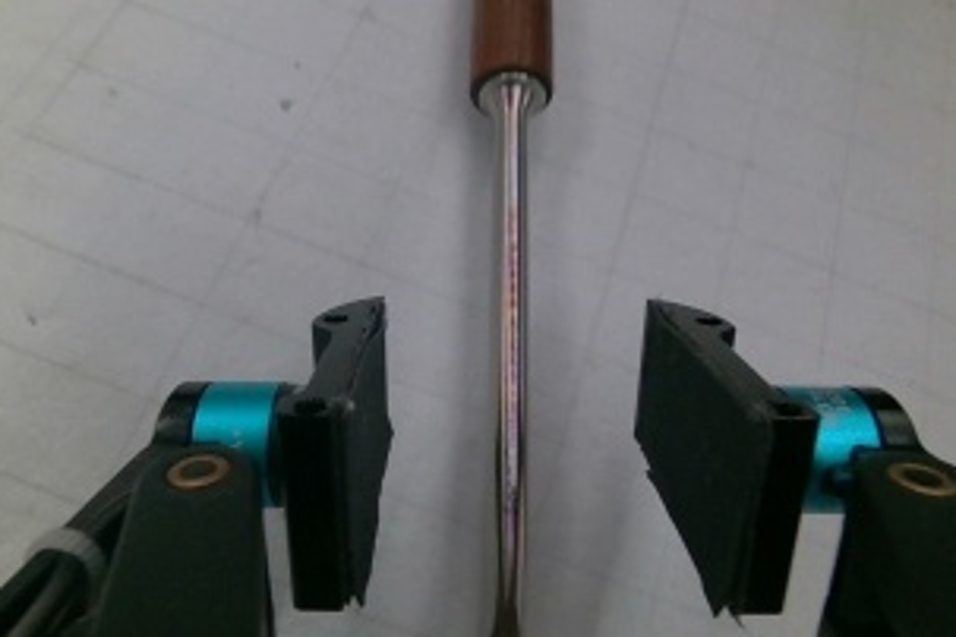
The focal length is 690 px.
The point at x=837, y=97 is 0.0 cm above the table.
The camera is 12.6 cm above the table.
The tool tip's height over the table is 1.9 cm.
